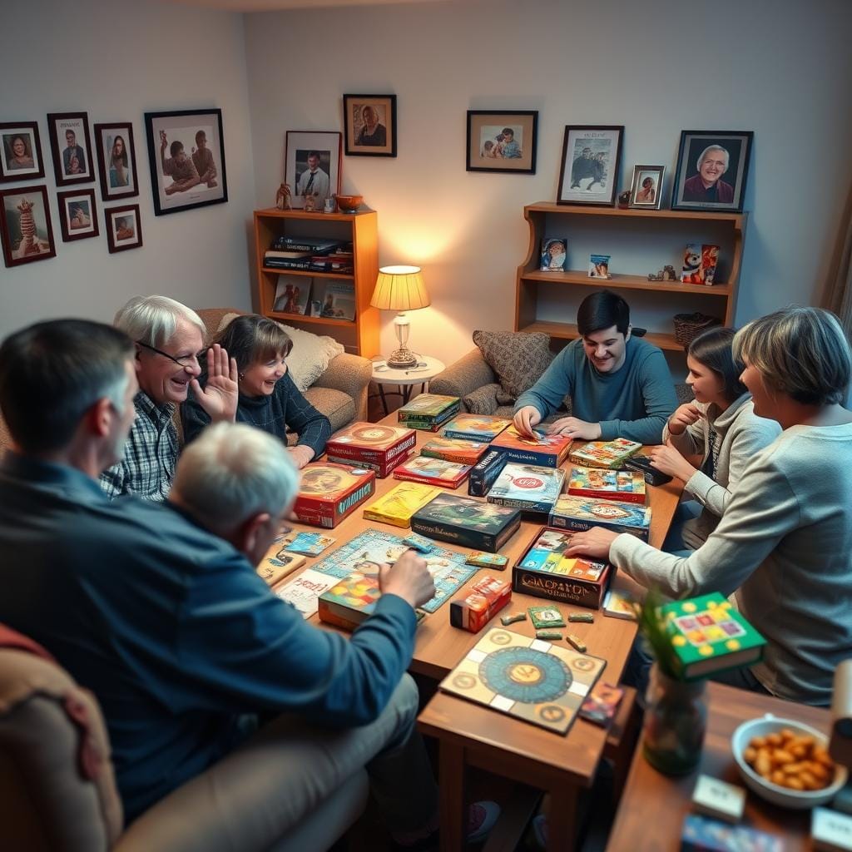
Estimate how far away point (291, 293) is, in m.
5.023
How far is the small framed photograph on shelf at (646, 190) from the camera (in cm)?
407.0
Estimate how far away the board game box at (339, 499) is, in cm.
218.6
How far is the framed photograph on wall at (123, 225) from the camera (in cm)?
408.2
